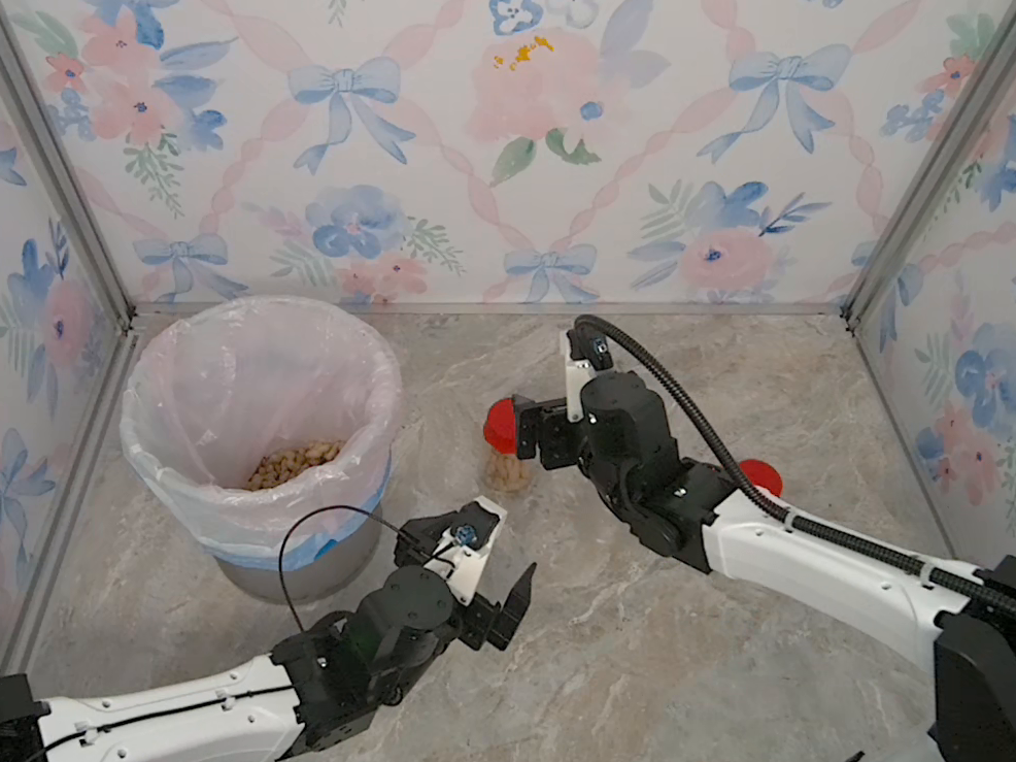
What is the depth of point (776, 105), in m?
1.006
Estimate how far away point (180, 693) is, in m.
0.527
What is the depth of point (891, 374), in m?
1.198
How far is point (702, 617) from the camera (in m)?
0.920
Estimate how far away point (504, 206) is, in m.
1.127
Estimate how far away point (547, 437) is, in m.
0.767
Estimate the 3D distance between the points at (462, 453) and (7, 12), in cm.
77.1
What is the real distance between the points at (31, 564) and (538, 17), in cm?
94.2
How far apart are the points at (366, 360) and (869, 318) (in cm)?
89.1
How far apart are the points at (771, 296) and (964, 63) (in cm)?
41.3
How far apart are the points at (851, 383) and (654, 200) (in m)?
0.403
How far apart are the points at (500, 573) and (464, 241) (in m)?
0.507
